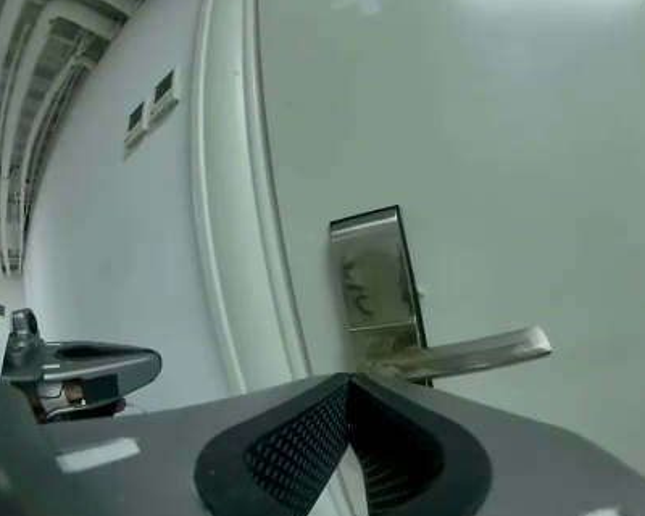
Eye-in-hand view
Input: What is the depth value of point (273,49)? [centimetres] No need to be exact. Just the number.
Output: 26
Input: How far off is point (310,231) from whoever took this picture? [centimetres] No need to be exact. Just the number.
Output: 24
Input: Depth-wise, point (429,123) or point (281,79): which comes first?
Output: point (429,123)
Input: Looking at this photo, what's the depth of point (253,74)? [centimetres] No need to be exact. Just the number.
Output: 28
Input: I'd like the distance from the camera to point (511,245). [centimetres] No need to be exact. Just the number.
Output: 16
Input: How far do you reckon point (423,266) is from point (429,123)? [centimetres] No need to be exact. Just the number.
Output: 13
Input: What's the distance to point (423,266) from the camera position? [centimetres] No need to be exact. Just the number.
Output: 20
